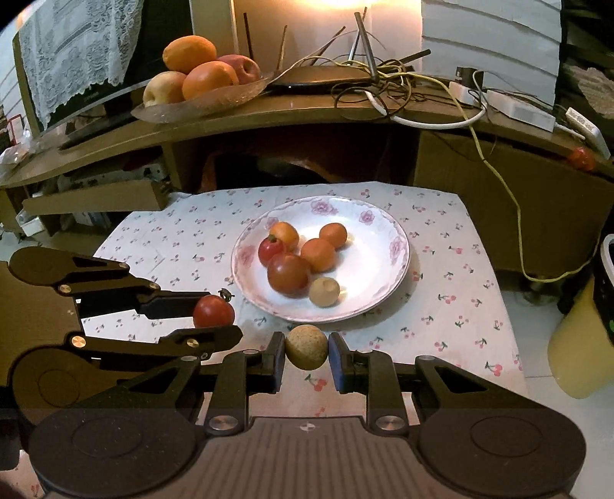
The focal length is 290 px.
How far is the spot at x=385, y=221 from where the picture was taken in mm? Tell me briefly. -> 310 millimeters, roughly.
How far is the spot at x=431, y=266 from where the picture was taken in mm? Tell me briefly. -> 295 millimeters, roughly.
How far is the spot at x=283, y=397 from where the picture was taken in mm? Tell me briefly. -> 217 millimeters, roughly.
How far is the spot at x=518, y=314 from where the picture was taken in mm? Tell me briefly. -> 543 millimeters, roughly.
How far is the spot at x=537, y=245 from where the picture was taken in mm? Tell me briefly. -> 394 millimeters, roughly.
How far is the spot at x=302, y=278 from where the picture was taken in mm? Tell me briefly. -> 262 millimeters, roughly.
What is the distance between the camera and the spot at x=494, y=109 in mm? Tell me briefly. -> 390 millimeters or so.
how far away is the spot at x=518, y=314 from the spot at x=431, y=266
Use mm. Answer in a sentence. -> It's about 457 millimeters.
